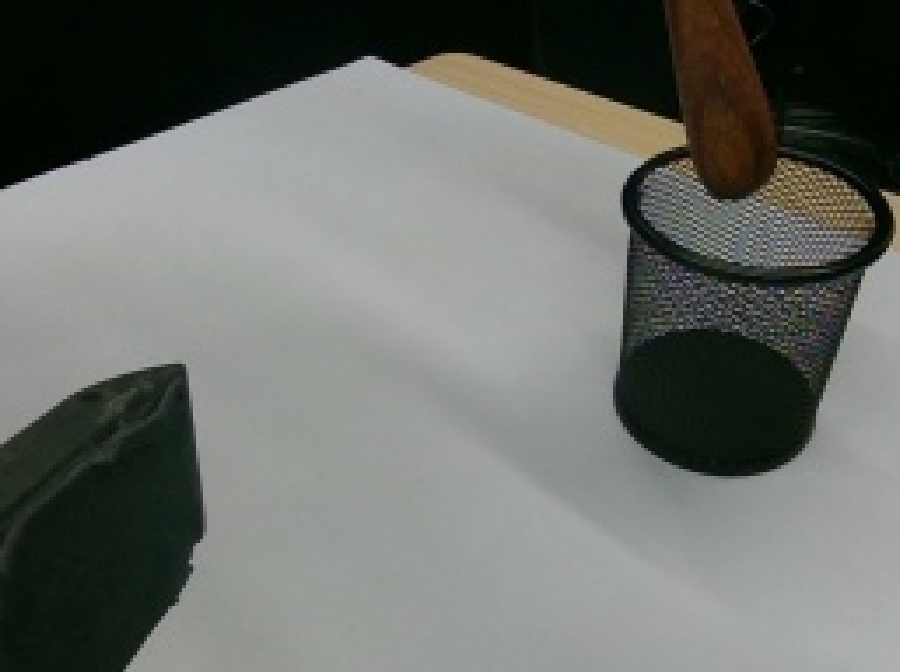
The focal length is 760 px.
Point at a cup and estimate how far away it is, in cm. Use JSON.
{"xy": [744, 239], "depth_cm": 30.6}
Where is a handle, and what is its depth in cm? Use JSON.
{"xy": [719, 89], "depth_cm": 24.2}
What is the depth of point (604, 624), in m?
0.250
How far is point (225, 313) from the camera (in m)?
0.381
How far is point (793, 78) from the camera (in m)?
1.937
